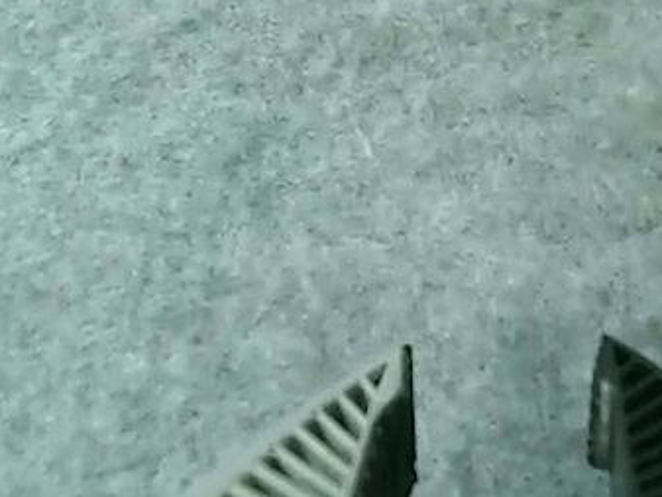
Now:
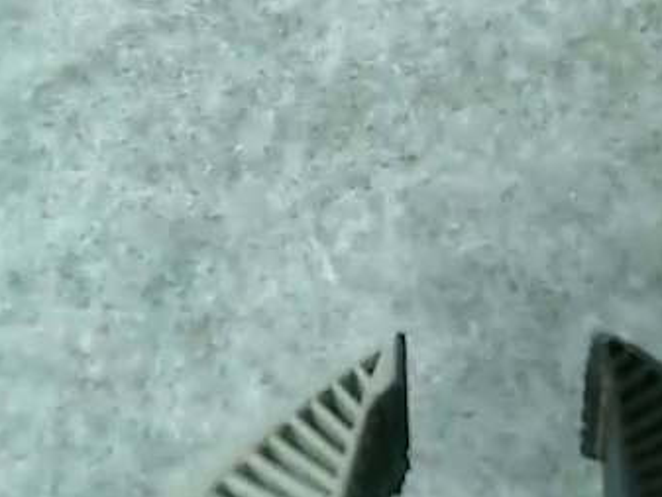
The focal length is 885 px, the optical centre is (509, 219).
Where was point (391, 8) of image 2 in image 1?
out of view
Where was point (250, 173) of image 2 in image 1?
[312, 90]
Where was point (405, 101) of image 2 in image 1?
[433, 40]
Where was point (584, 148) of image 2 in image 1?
[567, 68]
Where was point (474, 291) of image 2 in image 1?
[478, 166]
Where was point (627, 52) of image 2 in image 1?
[603, 4]
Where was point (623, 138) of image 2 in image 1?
[598, 61]
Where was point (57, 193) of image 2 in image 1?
[166, 105]
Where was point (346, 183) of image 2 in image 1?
[385, 95]
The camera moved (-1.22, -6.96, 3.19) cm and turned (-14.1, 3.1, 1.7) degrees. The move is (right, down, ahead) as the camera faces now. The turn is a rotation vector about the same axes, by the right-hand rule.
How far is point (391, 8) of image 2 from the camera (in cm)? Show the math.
Match in image 1: out of view, so can't triangulate
Estimated depth ≈ 16.2 cm
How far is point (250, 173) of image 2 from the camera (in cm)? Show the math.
Match in image 1: (312, 90)
Lens distortion: small
Corrected for the turn = (312, 90) rotated by (14.1, -3.1, -1.7) degrees = (238, -142)
Parallax in y = -142 - 173 = -315 px
Pixels from centre = -142 - 219 = -361 px
Depth = (focal length · move down - pixels from centre · move ahead) / parallax = (885 · (-6.96) - (-361) · 3.19) / (-315) = (-6159.6 - (-1151.59)) / (-315) = -5008.01 / (-315) = 15.9 cm
